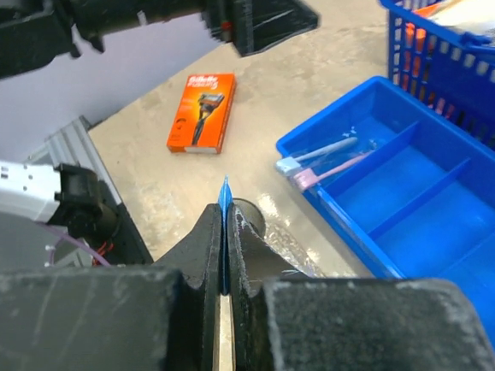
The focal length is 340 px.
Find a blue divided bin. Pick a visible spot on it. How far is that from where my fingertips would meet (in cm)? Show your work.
Where the fingertips would meet: pixel (225, 211), depth ≈ 14.9 cm
Blue divided bin: pixel (412, 208), depth ≈ 44.7 cm
Ahead = object depth - fingertip depth = 44.7 - 14.9 = 29.8 cm
Right of the fingertips ≈ 24.8 cm
Down from the fingertips ≈ 3.2 cm
Total distance = sqrt(ahead^2 + right^2 + down^2) = sqrt(29.8^2 + 24.8^2 + 3.2^2) = 38.9 cm
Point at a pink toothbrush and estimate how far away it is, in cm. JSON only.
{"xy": [305, 179], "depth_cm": 42.0}
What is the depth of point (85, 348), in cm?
2.9
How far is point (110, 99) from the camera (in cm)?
74.0
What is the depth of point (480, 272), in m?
0.412
